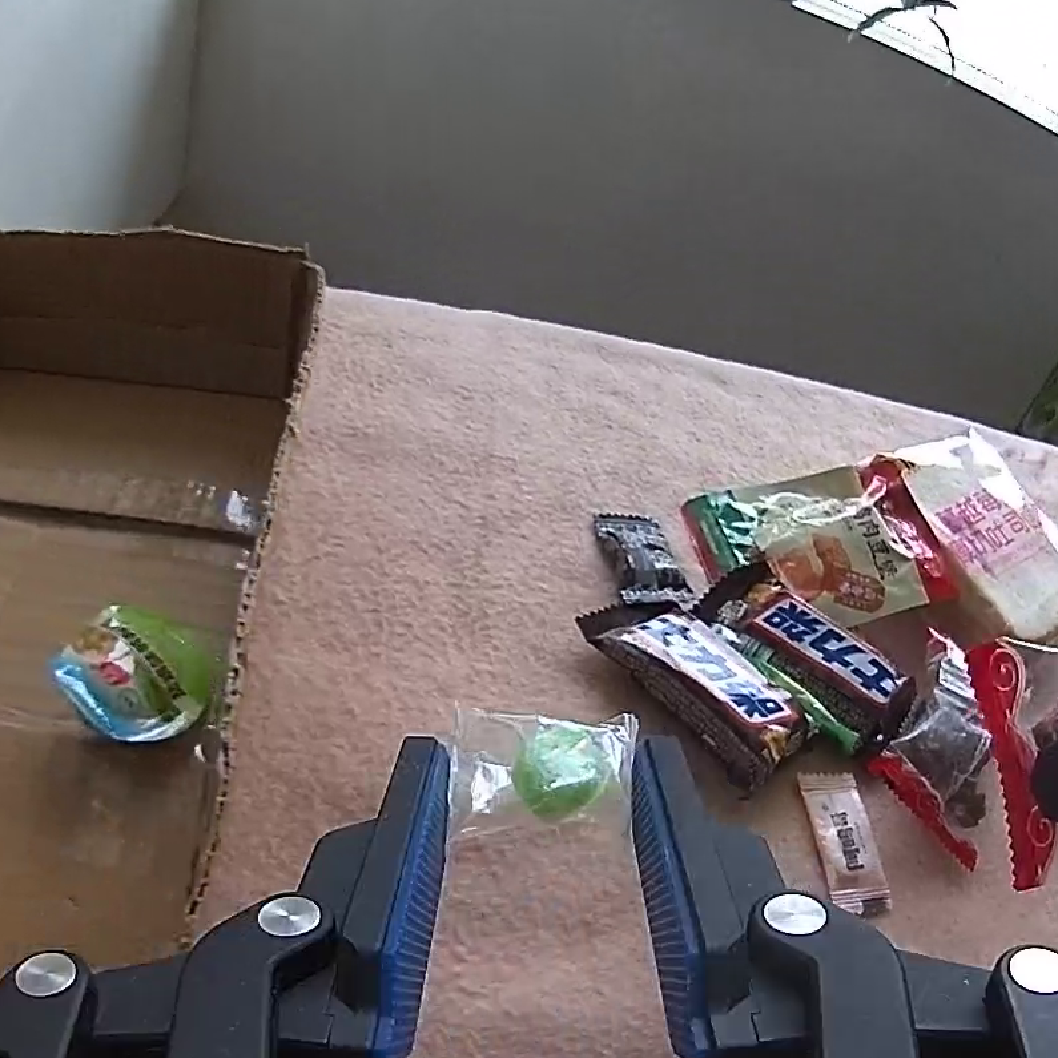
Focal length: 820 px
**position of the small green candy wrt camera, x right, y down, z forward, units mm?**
(3, 35, 124)

